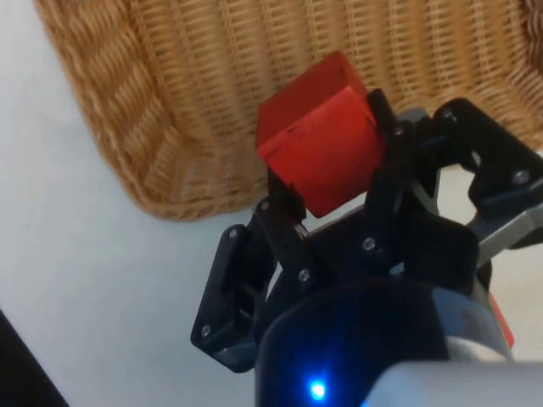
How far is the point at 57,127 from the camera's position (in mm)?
380

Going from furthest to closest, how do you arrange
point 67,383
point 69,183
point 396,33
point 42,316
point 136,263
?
point 67,383, point 42,316, point 136,263, point 69,183, point 396,33

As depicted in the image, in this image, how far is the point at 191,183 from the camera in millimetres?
351

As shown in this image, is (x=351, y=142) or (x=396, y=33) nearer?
(x=351, y=142)

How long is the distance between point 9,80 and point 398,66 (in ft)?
0.877

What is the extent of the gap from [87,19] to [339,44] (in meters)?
0.152

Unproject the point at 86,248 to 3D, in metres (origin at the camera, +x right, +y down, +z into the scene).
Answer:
(-0.154, 0.030, 0.429)

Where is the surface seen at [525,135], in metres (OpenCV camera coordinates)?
(0.149, -0.046, 0.307)

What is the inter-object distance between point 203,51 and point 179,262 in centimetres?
17.6

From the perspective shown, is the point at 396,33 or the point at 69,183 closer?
the point at 396,33

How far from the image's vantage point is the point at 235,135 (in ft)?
1.187

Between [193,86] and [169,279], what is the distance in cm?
17.2

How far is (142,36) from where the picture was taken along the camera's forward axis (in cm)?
33.4

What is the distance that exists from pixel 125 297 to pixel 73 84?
0.695 ft

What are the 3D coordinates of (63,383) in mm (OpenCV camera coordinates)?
(-203, 166, 504)

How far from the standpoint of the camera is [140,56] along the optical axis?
337 mm

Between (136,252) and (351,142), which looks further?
(136,252)

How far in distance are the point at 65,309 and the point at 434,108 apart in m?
0.349

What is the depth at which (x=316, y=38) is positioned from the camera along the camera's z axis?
0.330m

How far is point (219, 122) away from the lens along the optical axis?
358 mm

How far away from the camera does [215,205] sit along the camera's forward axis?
1.103ft

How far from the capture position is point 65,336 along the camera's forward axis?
0.475 m

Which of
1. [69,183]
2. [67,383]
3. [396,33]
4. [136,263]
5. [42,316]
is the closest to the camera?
[396,33]
